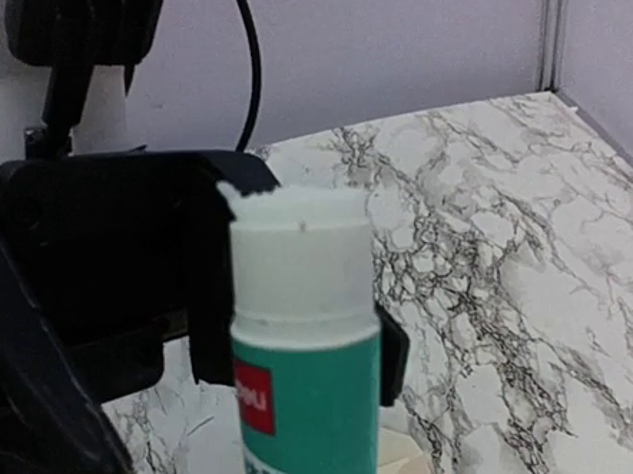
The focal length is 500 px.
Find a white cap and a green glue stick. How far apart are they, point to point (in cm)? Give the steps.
White cap: pixel (301, 252), depth: about 5.4 cm
Green glue stick: pixel (304, 331), depth: about 5.6 cm
Difference in the image plane: about 0.9 cm
Depth difference = 5.6 - 5.4 = 0.2 cm
Total distance = sqrt(difference in the image plane^2 + depth difference^2) = sqrt(0.9^2 + 0.2^2) = 0.9 cm
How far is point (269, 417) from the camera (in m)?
0.06
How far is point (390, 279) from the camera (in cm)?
48.6
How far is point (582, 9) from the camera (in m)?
0.55
